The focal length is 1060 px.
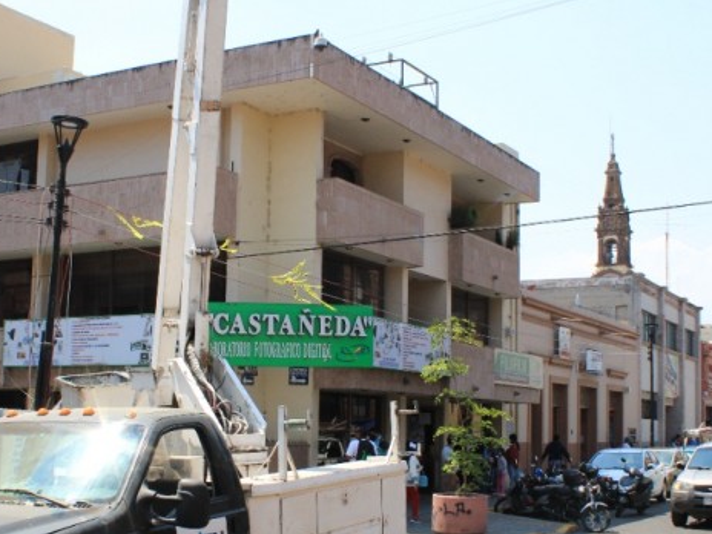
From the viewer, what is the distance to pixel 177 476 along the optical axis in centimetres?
713

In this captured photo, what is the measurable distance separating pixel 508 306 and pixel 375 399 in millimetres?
8480

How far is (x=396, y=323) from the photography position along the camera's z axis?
24654mm

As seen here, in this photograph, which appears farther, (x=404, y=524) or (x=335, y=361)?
(x=335, y=361)

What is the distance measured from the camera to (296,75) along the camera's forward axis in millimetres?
22565

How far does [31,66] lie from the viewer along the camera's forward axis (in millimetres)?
35409

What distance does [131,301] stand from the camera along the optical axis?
24.9m

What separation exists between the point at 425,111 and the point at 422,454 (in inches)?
372

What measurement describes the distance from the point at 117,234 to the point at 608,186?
49827mm

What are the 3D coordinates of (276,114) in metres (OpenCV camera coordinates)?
(-1.87, -3.58, 25.04)

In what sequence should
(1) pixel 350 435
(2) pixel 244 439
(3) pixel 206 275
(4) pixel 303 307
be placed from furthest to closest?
(1) pixel 350 435 > (4) pixel 303 307 > (3) pixel 206 275 > (2) pixel 244 439

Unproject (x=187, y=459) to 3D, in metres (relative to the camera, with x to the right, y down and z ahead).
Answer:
(-1.18, 1.35, 7.30)

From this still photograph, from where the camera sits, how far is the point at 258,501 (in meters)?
7.59

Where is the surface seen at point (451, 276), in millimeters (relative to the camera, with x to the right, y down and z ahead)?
(2729, 297, 30450)

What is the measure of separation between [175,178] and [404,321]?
17.0 m

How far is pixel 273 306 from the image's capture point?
72.1 ft

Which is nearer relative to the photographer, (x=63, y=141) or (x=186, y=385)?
(x=186, y=385)

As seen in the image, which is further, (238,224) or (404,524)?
(238,224)

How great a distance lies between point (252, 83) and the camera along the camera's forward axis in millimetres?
23085

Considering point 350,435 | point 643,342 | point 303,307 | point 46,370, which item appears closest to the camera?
point 46,370

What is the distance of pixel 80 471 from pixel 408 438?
2320cm

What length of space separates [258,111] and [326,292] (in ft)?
15.0

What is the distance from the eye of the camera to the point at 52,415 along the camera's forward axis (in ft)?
24.1
